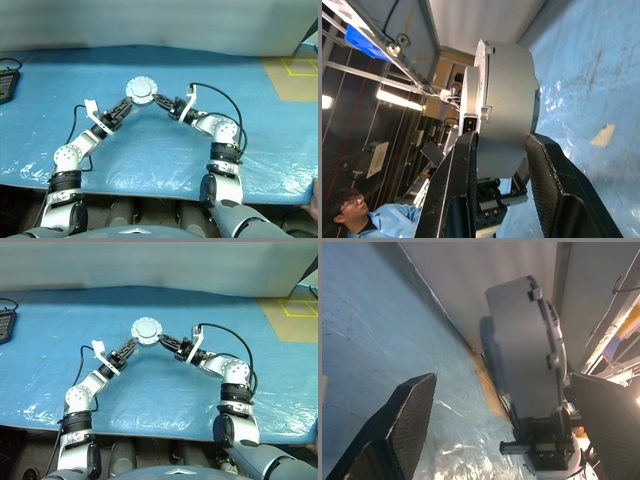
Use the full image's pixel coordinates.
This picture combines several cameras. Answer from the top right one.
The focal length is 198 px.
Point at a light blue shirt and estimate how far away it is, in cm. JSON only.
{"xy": [395, 219], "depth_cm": 111.3}
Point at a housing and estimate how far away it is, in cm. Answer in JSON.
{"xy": [504, 114], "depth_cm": 9.4}
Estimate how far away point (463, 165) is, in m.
0.071
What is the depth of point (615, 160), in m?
0.180
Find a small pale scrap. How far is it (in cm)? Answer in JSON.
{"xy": [603, 136], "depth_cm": 20.3}
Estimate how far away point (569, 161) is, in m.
0.074
